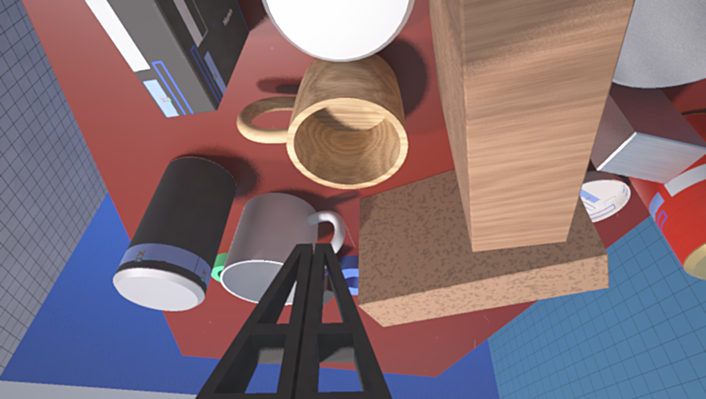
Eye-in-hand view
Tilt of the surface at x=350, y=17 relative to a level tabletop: 0 degrees
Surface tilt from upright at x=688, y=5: 32 degrees
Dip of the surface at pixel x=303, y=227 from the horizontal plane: 87 degrees
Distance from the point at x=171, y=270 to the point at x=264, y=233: 3.6 inches
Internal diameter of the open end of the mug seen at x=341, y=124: 2.8 inches
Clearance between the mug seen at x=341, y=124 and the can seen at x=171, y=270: 3.3 inches
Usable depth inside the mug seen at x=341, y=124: 2.2 inches
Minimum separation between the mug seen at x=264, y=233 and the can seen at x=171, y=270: 0.5 inches
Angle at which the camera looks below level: 40 degrees
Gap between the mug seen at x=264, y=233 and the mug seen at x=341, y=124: 2.9 inches
